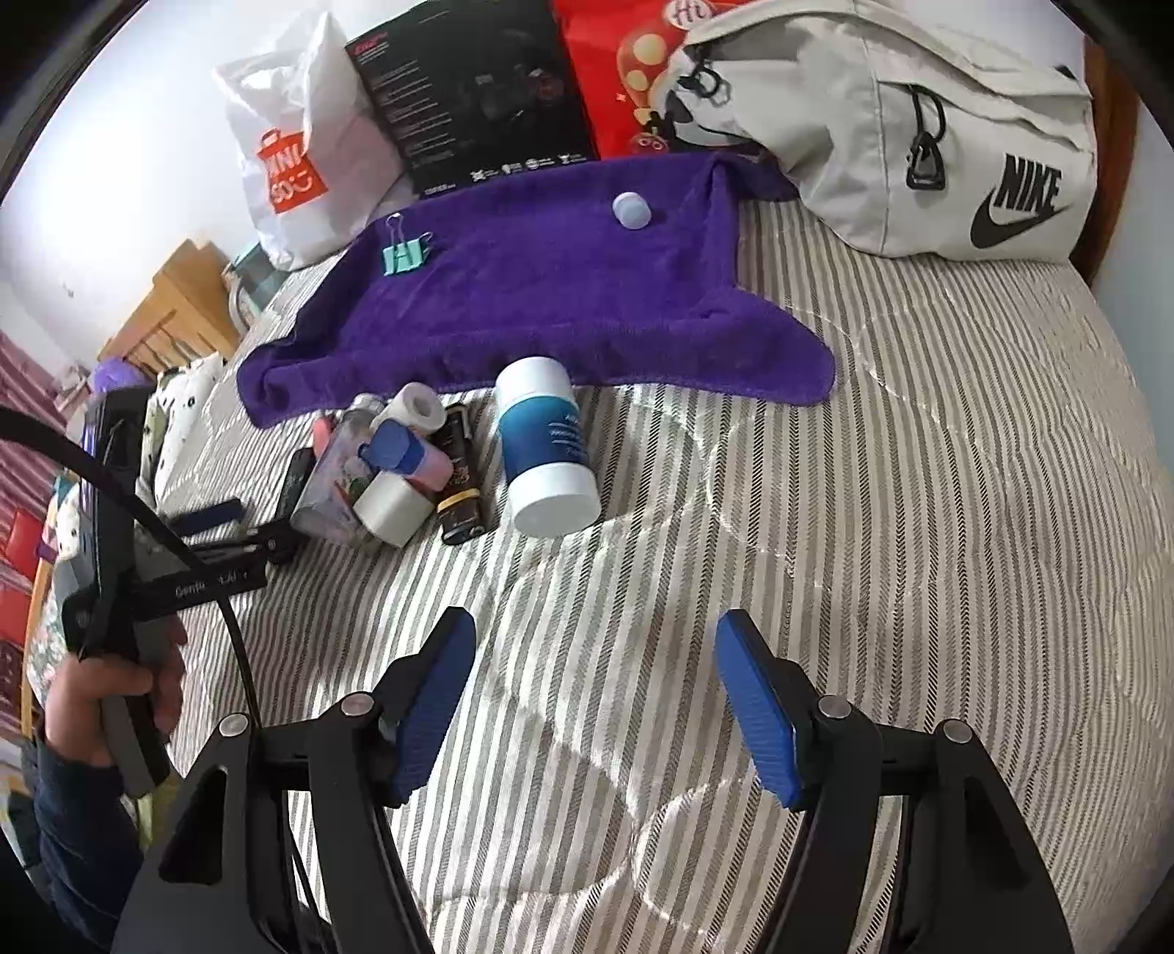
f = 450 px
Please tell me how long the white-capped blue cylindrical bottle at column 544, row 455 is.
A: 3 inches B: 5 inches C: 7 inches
A
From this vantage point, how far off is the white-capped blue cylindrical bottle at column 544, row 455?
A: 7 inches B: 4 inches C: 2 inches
A
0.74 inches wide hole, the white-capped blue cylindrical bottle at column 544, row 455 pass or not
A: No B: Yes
A
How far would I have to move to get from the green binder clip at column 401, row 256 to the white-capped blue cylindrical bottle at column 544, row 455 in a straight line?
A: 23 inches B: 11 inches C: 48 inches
B
